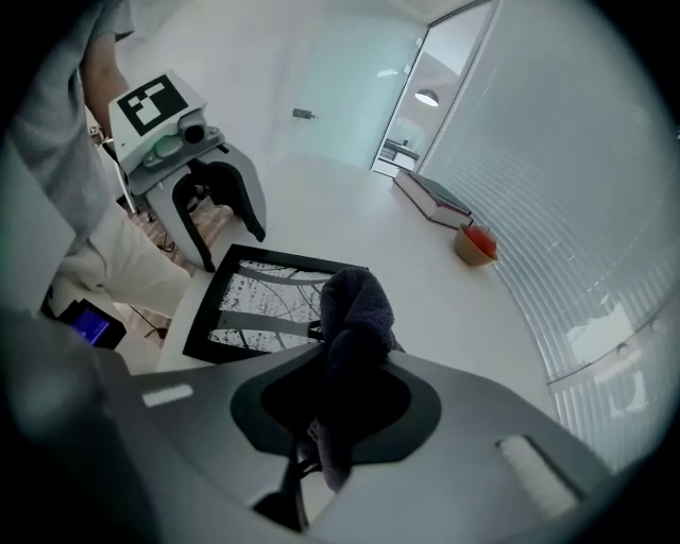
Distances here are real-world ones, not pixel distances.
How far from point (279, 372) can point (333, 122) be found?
1.869 meters

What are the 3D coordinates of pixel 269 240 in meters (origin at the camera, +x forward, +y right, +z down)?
(0.184, -0.087, -0.031)

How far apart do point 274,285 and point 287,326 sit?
4.2cm

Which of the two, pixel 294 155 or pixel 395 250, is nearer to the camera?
pixel 395 250

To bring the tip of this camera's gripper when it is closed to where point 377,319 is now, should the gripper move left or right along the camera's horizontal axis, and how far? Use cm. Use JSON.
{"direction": "right", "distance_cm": 2.7}

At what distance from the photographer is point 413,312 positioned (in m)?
0.180

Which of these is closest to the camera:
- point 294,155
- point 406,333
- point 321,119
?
point 406,333

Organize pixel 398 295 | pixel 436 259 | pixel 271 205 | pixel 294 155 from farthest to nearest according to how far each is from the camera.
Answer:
pixel 294 155 > pixel 436 259 > pixel 271 205 > pixel 398 295

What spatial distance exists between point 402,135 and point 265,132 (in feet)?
5.458

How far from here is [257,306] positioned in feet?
0.416

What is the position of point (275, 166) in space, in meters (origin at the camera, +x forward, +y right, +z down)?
(0.350, -0.163, -0.252)

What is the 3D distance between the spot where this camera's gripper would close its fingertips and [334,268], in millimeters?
86

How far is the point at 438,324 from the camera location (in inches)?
7.11

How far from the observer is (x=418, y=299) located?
198mm

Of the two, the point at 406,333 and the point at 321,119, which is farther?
the point at 321,119

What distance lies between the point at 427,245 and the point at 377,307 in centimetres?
27.2

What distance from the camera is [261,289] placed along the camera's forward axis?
0.137m

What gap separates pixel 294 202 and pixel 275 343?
0.735 feet

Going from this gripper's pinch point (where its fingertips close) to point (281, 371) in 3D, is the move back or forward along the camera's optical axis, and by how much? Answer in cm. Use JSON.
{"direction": "back", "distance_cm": 4.3}

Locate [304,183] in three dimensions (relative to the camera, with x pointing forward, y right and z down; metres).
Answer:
(0.319, -0.078, -0.179)

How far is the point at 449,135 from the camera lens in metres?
0.594

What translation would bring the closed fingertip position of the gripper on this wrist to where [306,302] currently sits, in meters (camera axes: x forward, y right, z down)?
(0.036, -0.024, -0.020)

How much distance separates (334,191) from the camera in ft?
1.083

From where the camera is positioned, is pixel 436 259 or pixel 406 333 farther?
pixel 436 259

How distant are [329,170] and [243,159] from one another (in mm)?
343

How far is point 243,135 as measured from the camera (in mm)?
1166

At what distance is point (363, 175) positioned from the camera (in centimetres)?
48.9
